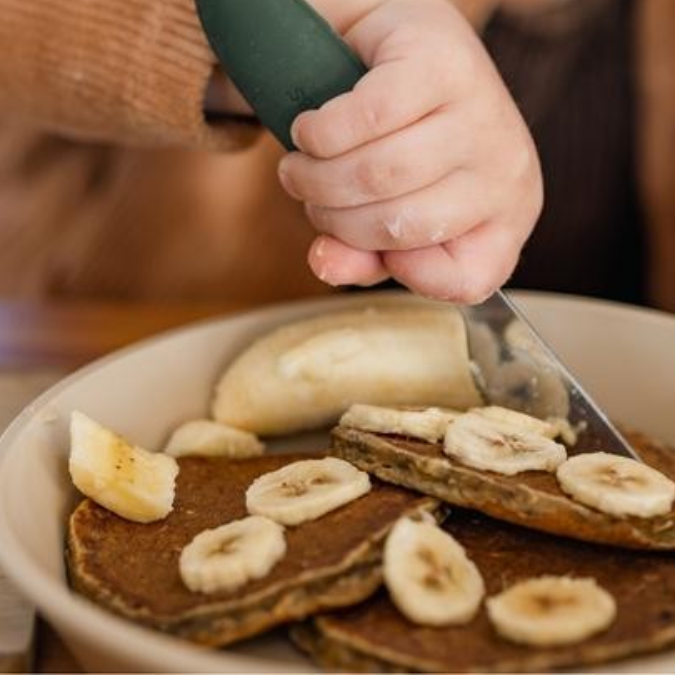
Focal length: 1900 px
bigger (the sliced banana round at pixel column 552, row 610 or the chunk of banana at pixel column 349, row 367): chunk of banana
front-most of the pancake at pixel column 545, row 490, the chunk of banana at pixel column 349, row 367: pancake
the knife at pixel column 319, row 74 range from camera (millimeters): 421
